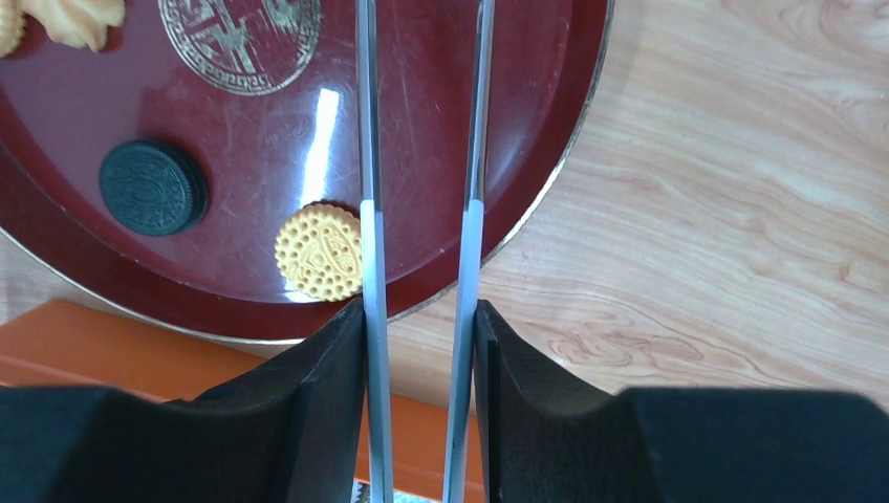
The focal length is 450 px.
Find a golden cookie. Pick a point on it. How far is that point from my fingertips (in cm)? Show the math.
Where the fingertips would meet: at (422, 308), depth ≈ 14.9 cm
Golden cookie: at (318, 252), depth ≈ 21.6 cm
Ahead = object depth − fingertip depth = 21.6 − 14.9 = 6.7 cm
Right of the fingertips ≈ -5.3 cm
Down from the fingertips ≈ -1.8 cm
Distance = √(ahead² + right² + down²) = √(6.7² + (-5.3)² + (-1.8)²) = 8.7 cm
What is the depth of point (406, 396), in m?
0.26
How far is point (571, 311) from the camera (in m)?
0.24
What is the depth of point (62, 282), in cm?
24.6
